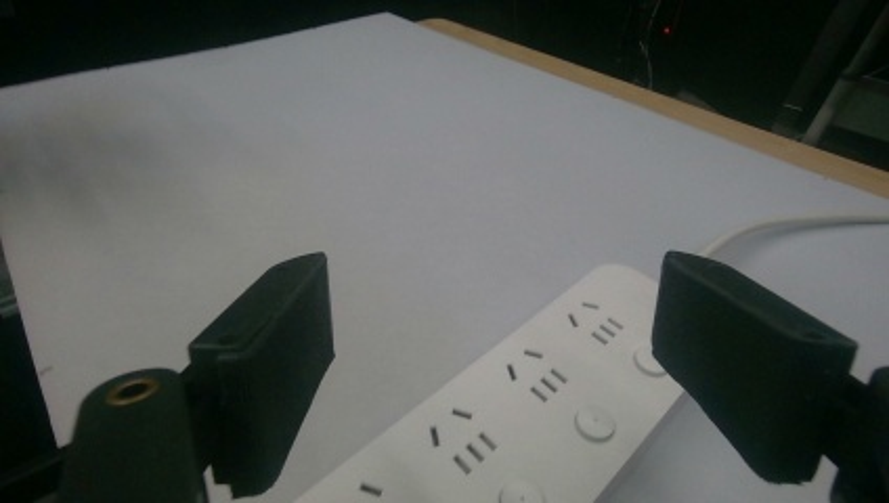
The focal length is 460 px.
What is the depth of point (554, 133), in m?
0.420
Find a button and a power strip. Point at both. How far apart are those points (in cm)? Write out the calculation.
Button: at (594, 422), depth ≈ 17.1 cm
Power strip: at (529, 432), depth ≈ 16.9 cm
Offset in the image plane ≈ 2.5 cm
Depth offset = 17.1 − 16.9 = 0.2 cm
Straight-line distance = √(offset in the image plane² + depth offset²) = √(2.5² + 0.2²) = 2.5 cm
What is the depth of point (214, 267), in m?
0.271
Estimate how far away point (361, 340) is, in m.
0.235
